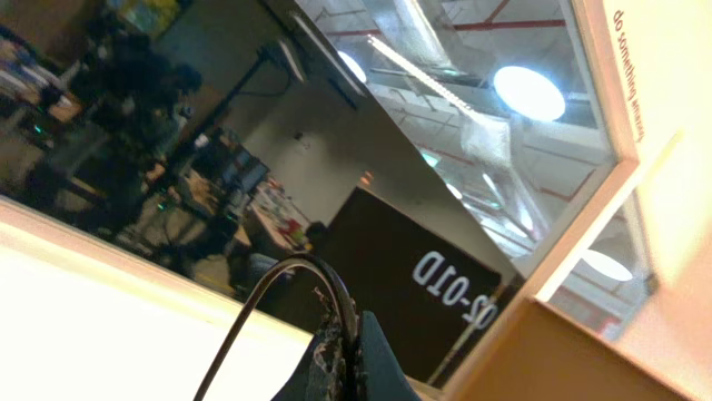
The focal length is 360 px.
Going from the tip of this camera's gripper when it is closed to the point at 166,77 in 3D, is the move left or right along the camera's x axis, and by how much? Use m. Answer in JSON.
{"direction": "left", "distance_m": 0.254}

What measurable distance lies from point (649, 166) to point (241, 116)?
1204 mm

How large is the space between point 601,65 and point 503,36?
0.882 feet

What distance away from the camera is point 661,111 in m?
1.025

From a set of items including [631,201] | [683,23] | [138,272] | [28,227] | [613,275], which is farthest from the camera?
[613,275]

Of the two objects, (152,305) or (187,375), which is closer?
(152,305)

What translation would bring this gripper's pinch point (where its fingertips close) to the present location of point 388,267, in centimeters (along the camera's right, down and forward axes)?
(7.2, 11.4, 70.4)

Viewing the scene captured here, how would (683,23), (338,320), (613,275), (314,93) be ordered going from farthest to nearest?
(613,275) → (683,23) → (314,93) → (338,320)

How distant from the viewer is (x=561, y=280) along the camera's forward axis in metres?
1.094

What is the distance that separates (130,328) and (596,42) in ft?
3.467

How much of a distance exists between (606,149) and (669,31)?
0.350 metres

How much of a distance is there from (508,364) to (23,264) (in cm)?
107.8

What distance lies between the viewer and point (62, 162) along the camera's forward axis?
454mm

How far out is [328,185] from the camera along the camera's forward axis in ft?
2.154

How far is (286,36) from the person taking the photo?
0.535m

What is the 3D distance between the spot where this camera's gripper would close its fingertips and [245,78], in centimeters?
50.9

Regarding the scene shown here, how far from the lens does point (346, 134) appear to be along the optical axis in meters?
0.640

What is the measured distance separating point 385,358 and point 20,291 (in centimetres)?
56.0

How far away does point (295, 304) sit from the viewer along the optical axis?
2.343ft

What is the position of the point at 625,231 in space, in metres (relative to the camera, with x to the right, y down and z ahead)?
(1.100, 0.123, 1.463)

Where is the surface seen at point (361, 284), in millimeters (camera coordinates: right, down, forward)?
(9, 180, 779)

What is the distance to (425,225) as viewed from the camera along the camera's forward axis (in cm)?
80.9

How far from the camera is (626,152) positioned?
1062 millimetres

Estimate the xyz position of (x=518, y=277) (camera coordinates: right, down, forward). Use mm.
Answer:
(486, 230, 1079)

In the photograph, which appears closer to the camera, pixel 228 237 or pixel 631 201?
pixel 228 237

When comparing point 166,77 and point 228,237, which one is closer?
point 166,77

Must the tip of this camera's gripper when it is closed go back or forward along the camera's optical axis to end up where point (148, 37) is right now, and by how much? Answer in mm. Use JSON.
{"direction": "forward", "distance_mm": 360}
